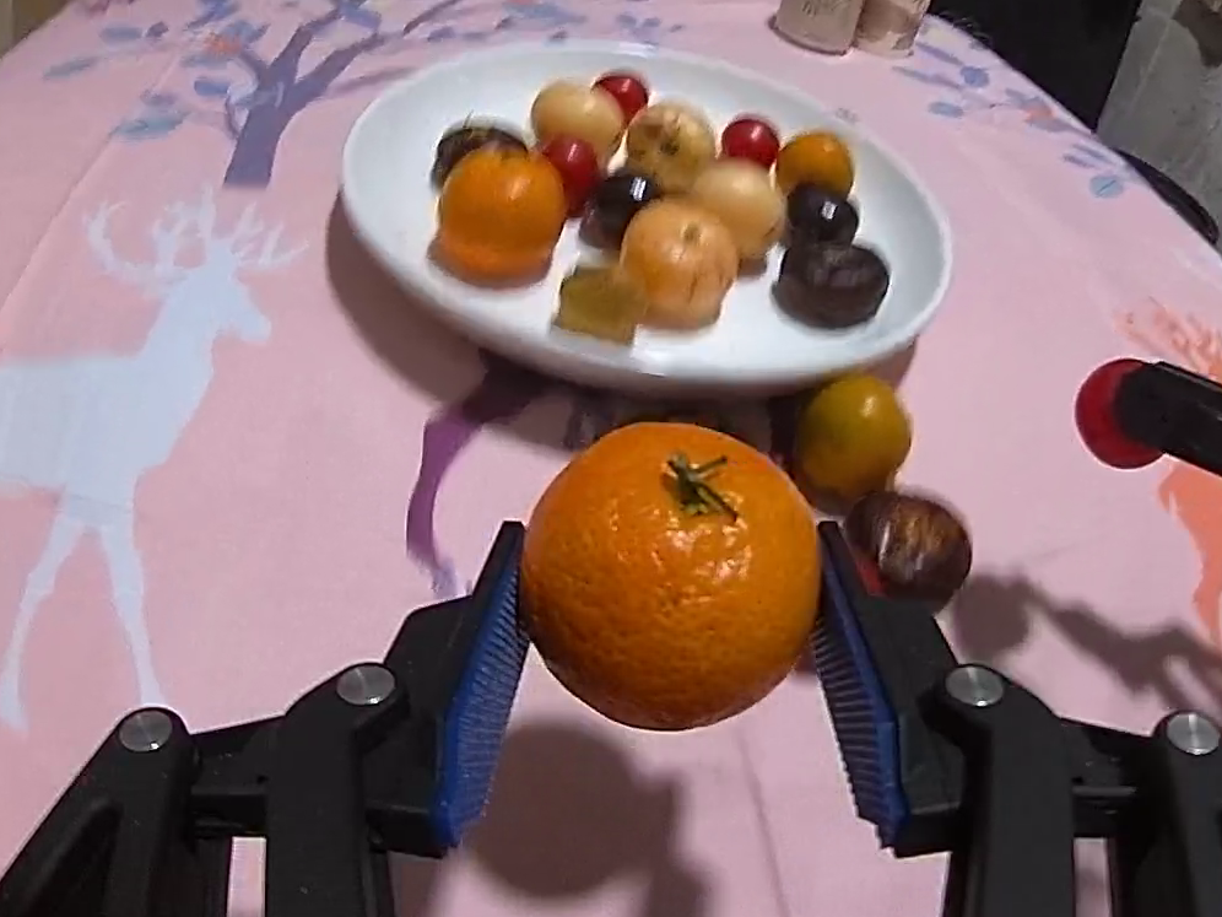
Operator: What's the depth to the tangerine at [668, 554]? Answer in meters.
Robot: It's 0.094 m away.
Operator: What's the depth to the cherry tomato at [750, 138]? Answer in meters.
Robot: It's 0.352 m away.
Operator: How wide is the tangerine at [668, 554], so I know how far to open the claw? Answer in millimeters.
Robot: It's about 42 mm across.
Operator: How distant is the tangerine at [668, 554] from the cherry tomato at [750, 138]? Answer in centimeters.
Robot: About 29.2 cm apart.
